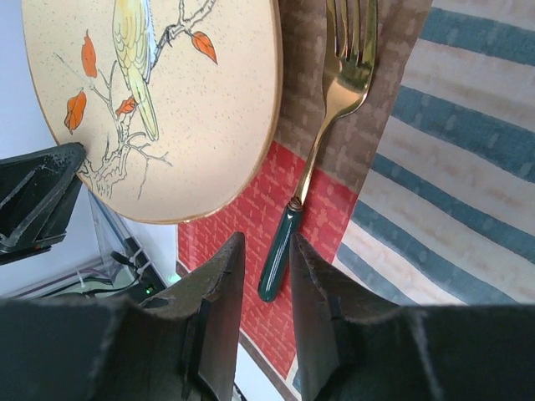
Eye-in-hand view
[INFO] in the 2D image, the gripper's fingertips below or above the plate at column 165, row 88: below
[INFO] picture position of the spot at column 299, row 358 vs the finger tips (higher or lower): lower
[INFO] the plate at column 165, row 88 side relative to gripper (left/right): left
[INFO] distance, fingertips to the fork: 81 millimeters
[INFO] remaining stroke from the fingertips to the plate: 91 millimeters
